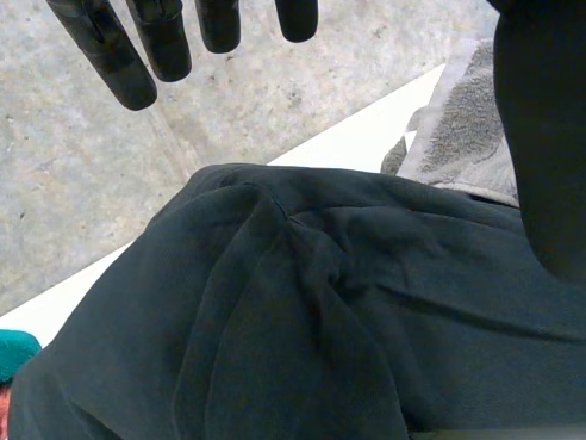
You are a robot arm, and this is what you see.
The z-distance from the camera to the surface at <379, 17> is 31.8 inches.
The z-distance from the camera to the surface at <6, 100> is 22.5 inches.
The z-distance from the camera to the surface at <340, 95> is 31.3 inches.
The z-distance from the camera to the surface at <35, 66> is 22.8 inches.
